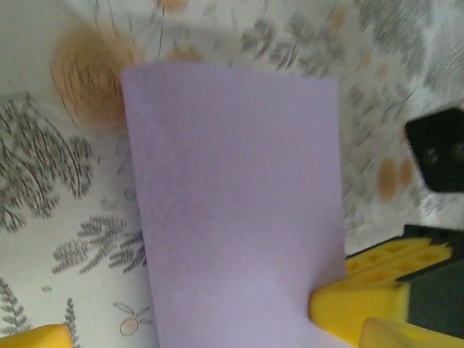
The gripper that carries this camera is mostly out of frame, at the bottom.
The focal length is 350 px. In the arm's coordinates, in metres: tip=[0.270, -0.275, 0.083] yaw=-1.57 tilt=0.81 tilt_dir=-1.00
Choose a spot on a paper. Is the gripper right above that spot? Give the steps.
Paper: pixel (232, 222)
Where the gripper would land: (109, 289)
Gap right in the image ≈ 0.031 m
Gap up in the image ≈ 0.029 m
Image right, in the arm's axes = (cos(yaw), sin(yaw)) = (cos(-1.57), sin(-1.57)) = (0.001, -1.000)
Image up, in the arm's axes = (-sin(yaw), cos(yaw)) = (1.000, 0.001)
Move = gap right * image right + gap up * image up = 0.031 * (0.001, -1.000) + 0.029 * (1.000, 0.001) = (0.029, -0.031) m
Goal = tip + move = (0.270, -0.275) + (0.029, -0.031) = (0.299, -0.306) m
Length of the move = sqrt(0.029^2 + (-0.031)^2) = 0.042 m
Lined up (within 0.02 m)? 0.042 >= 0.02, so no
